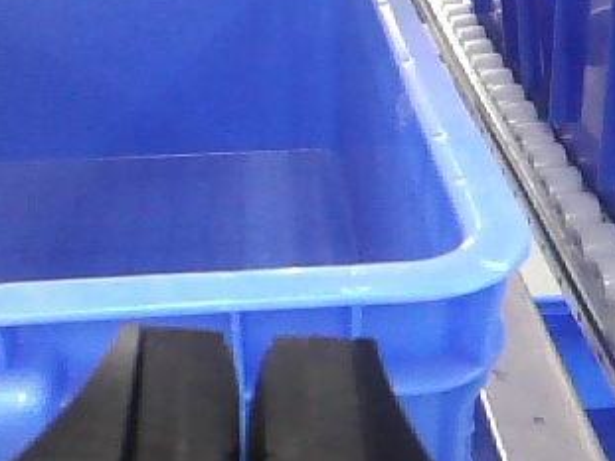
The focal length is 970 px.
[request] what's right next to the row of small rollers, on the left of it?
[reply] a blue plastic bin
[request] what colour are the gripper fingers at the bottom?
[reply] they're black or very dark grey.
[request] What is the depth value of the point at (78, 186)? In centimetres, please. Leave out the unit.
[reply] 60.0
[request] Distance of the spot near (66, 289) from the lens? In centimetres, please. Leave out the unit.
[reply] 21.0
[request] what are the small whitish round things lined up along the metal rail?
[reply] small rollers
